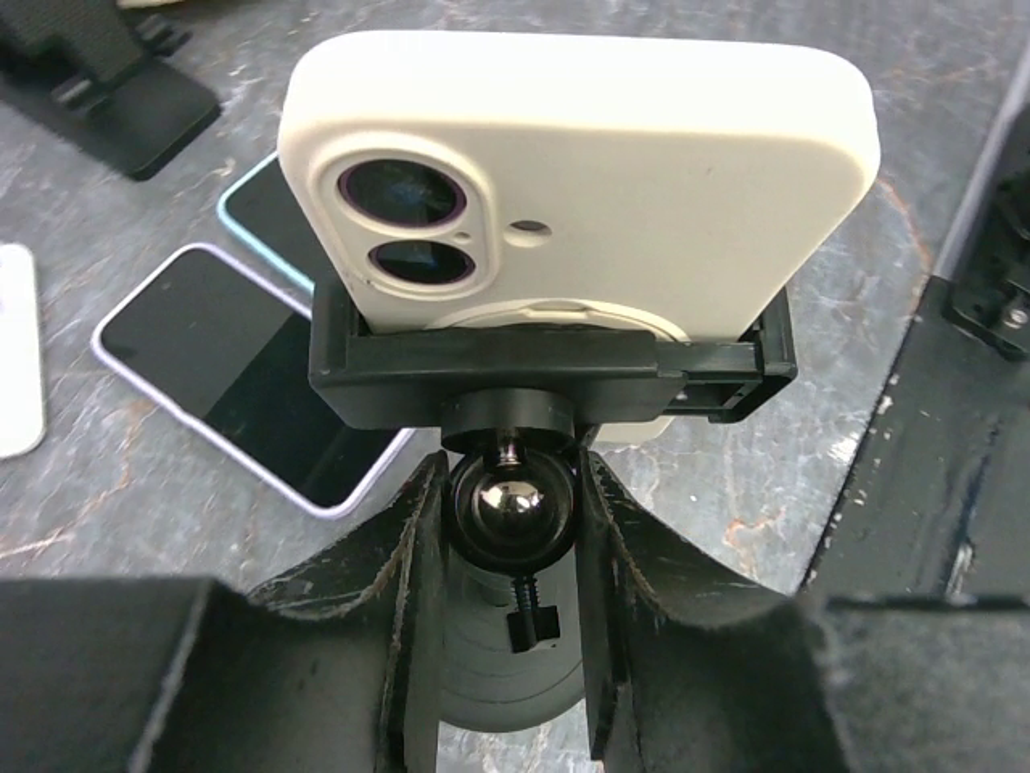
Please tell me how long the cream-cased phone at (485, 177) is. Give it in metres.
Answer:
I'd put the cream-cased phone at (485, 177) at 0.071 m.
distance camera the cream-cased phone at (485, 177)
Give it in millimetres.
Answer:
About 76 mm from the camera.
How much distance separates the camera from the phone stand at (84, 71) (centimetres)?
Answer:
It's about 29.7 cm away.
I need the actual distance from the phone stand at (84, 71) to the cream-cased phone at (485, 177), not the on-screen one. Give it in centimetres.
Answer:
It's about 32.6 cm.
